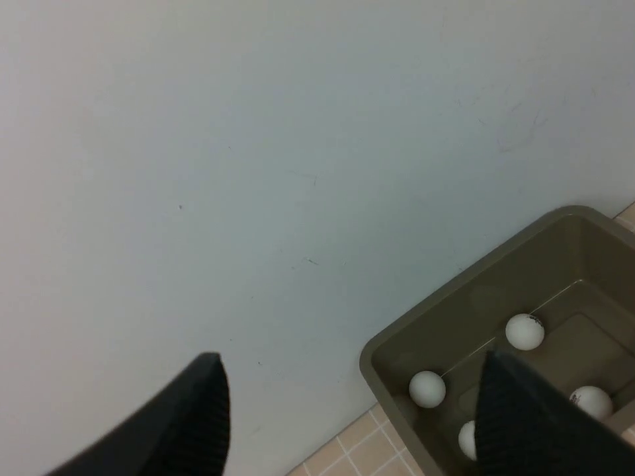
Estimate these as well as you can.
Looking at this photo, what's the depth of pixel (344, 142), in m? Digits only.
0.512
Looking at this photo, what's the depth of pixel (405, 168), in m? Digits only.
0.555
Looking at this photo, what's the depth of pixel (465, 432), in m? Digits only.
0.592
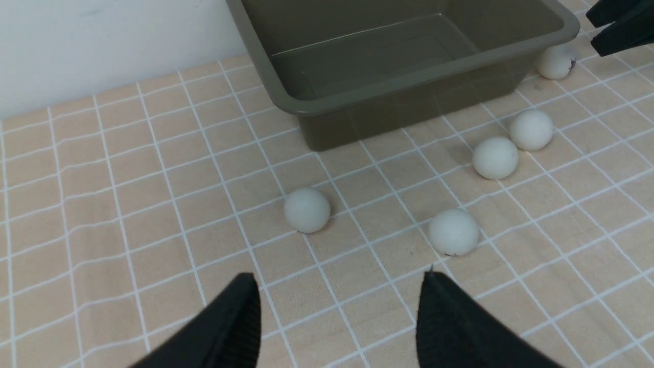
Looking at this photo, what's the depth of pixel (61, 86), in m? Digits only.
0.505
Looking at this photo, what's the depth of pixel (180, 127), in m? Digits only.
0.489
Looking at this photo, what's the depth of pixel (432, 158), in m? Digits only.
0.459
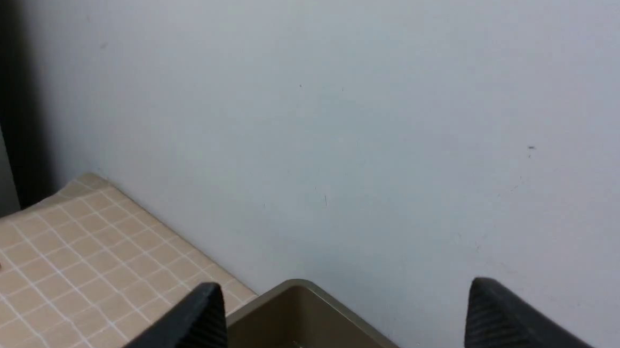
Looking at this photo, what's the depth of pixel (603, 118), in m? Digits only.
0.374
Looking at this photo, what's the depth of pixel (421, 282), in m? Digits only.
0.548
Looking at this photo, what's the depth of pixel (177, 50), in m? Digits only.
0.696
